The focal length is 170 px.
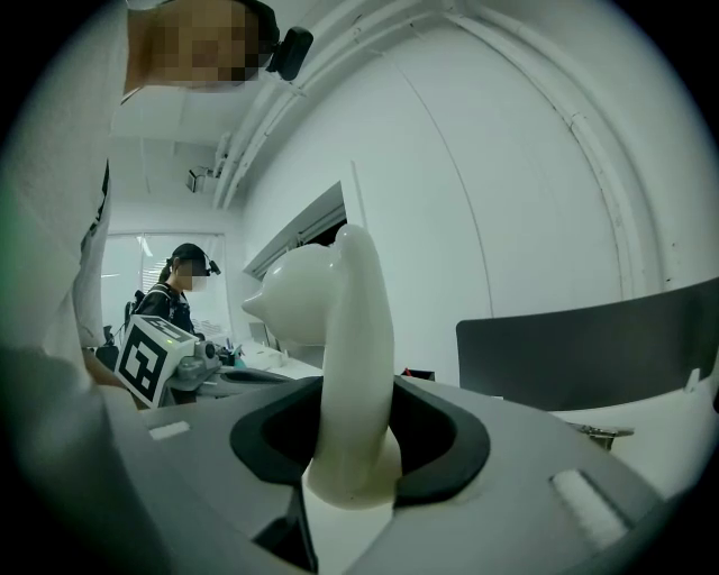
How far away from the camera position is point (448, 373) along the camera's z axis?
0.589 m

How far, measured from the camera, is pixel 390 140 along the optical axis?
650 mm

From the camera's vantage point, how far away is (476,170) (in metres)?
0.461

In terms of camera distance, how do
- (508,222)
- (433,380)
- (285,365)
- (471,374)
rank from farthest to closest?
(285,365) → (508,222) → (433,380) → (471,374)

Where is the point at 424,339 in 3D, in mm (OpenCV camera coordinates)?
(262, 213, 650)

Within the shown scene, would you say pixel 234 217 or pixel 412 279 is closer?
pixel 412 279

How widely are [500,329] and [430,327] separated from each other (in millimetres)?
345

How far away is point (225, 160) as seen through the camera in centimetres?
132.2

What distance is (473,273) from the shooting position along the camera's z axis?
0.520 metres

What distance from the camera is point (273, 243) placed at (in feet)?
4.690

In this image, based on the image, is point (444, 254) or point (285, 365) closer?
point (444, 254)

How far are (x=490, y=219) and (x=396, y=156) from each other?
19.25 inches

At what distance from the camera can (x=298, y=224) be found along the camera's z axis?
3.977 ft

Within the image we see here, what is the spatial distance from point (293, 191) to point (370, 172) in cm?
72.5

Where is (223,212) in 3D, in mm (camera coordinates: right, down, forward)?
(-1873, -1024, 1847)

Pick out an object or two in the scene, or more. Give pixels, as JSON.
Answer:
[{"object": "person", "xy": [181, 285]}]

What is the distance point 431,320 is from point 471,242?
324mm

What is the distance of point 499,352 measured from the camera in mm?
292
